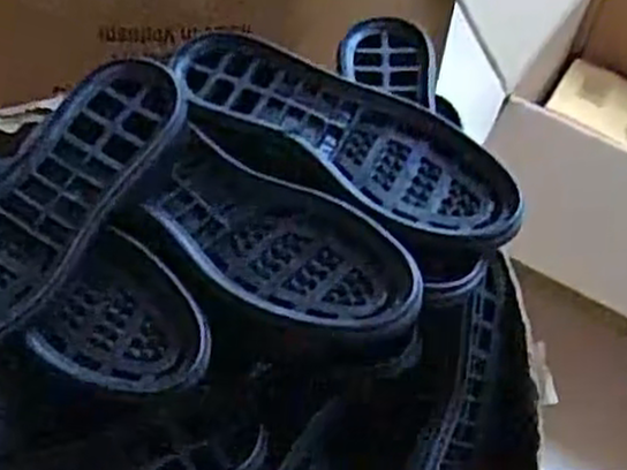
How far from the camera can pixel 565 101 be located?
102.0 cm

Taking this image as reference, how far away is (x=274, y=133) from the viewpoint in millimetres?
577

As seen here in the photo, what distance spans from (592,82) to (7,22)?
652 millimetres

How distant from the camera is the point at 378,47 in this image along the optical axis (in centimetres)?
65.1

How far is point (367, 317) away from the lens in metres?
0.503

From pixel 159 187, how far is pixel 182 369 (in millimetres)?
120

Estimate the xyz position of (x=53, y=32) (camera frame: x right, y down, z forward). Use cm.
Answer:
(-24.0, -18.7, 82.7)

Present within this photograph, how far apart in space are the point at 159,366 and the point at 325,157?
0.552ft

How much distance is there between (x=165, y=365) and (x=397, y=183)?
0.184 meters

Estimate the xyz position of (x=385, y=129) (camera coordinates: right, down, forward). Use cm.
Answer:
(4.7, -6.9, 58.6)

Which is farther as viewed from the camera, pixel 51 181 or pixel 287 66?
pixel 287 66

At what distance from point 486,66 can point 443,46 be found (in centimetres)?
6.8

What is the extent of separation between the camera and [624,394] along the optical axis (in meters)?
0.973

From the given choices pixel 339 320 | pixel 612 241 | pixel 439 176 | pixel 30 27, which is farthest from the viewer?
pixel 612 241

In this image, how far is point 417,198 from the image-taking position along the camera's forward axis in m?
0.564

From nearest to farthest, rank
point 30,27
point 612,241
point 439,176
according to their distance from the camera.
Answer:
point 439,176 → point 30,27 → point 612,241

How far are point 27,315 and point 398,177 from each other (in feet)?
0.790

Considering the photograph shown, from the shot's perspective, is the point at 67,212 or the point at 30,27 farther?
the point at 30,27

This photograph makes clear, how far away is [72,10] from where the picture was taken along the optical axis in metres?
0.821

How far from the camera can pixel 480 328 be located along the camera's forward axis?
0.594 meters

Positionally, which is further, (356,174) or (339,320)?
(356,174)

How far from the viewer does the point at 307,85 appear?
1.970 feet

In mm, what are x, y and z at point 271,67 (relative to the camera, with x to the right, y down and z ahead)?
(-29, -114, 609)
